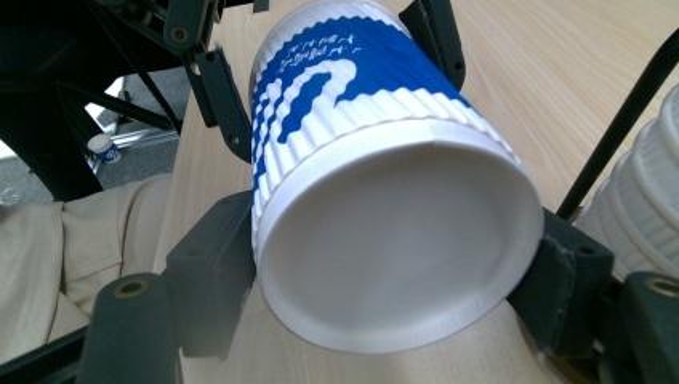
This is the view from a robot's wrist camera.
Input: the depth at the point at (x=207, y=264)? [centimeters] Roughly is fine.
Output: roughly 6 cm
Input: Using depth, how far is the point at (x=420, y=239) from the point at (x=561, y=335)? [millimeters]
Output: roughly 34 mm
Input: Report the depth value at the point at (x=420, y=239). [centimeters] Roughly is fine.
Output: roughly 7 cm
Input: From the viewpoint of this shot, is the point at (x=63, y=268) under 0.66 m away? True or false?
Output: true
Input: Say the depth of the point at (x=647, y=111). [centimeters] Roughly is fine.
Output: roughly 25 cm
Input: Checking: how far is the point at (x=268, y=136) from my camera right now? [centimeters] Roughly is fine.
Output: roughly 8 cm
